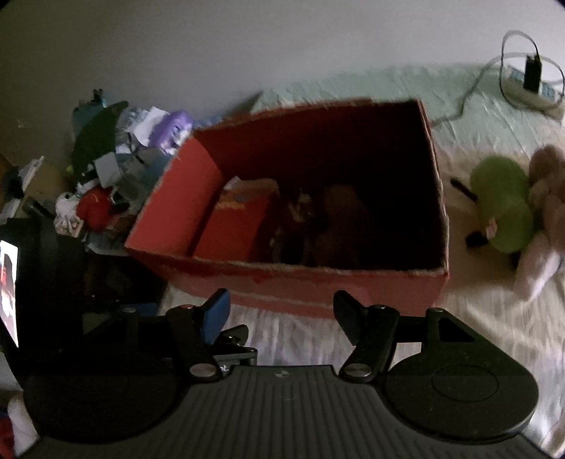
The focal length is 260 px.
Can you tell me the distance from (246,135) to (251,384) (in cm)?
30.8

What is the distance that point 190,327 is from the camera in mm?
74

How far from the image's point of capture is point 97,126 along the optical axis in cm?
54.7

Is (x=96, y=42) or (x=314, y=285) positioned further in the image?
(x=96, y=42)

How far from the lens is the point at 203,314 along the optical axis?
8.9 cm

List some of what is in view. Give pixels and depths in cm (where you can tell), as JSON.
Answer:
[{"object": "purple mask", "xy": [175, 132], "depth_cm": 59.7}, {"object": "green soft toy", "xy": [501, 205], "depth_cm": 17.6}, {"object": "orange carton", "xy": [237, 219], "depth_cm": 32.2}, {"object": "lit screen", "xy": [9, 290]}, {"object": "red cardboard box", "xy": [318, 286], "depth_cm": 17.6}, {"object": "pale plush toy", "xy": [544, 219]}]

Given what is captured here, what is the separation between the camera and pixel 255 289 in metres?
0.218

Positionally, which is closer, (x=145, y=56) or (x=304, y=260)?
(x=304, y=260)

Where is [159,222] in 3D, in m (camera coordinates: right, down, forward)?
(-0.145, -0.006, 0.284)

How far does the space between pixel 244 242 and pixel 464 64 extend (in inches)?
24.74

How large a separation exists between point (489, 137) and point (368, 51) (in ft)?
1.115

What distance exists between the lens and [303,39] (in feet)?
1.591

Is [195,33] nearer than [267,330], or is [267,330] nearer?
[267,330]

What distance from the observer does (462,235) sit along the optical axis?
0.808 ft

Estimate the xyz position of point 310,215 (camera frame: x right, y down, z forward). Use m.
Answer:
(0.032, -0.013, 0.289)

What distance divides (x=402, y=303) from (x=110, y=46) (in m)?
0.934

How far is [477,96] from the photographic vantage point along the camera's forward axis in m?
0.354

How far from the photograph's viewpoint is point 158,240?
0.282m
